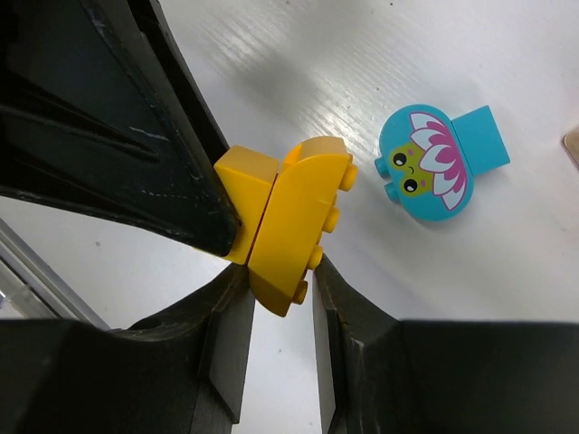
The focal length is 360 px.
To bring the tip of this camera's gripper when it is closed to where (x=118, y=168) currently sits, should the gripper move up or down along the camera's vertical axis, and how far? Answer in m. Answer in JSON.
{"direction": "up", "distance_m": 0.033}

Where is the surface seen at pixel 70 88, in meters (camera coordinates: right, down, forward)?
(-0.061, -0.034, 0.095)

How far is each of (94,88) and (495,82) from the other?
0.205 metres

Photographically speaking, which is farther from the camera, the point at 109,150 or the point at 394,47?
the point at 394,47

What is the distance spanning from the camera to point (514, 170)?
206 mm

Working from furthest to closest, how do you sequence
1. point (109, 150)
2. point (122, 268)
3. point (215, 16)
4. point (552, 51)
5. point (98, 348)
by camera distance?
point (122, 268) > point (215, 16) > point (552, 51) > point (109, 150) > point (98, 348)

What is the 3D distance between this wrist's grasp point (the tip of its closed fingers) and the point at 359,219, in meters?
0.091

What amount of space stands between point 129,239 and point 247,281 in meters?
0.174

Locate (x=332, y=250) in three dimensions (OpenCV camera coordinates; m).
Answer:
(0.023, 0.023, 0.232)

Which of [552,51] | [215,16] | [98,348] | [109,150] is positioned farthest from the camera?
[215,16]

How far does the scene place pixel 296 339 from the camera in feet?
0.798

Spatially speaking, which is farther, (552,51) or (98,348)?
(552,51)

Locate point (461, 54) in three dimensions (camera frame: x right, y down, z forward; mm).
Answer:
(96, -93, 205)

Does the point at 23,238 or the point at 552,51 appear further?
the point at 23,238

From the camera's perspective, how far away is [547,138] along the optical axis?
0.201m

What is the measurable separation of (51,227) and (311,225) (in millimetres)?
252

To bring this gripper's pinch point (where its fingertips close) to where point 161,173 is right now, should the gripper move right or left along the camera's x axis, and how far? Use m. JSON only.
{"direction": "left", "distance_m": 0.036}

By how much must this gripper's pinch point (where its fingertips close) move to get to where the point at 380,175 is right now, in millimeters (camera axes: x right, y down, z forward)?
(54, -41, 57)

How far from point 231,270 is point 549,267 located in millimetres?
193

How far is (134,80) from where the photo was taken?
96mm

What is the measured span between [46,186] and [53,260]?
21.7 cm

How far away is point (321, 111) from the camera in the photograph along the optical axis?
224mm

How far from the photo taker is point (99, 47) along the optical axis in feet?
0.301

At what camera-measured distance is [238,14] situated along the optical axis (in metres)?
0.227

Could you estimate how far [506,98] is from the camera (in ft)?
0.665

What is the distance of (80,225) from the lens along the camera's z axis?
0.877ft

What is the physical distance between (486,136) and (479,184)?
4.1 centimetres
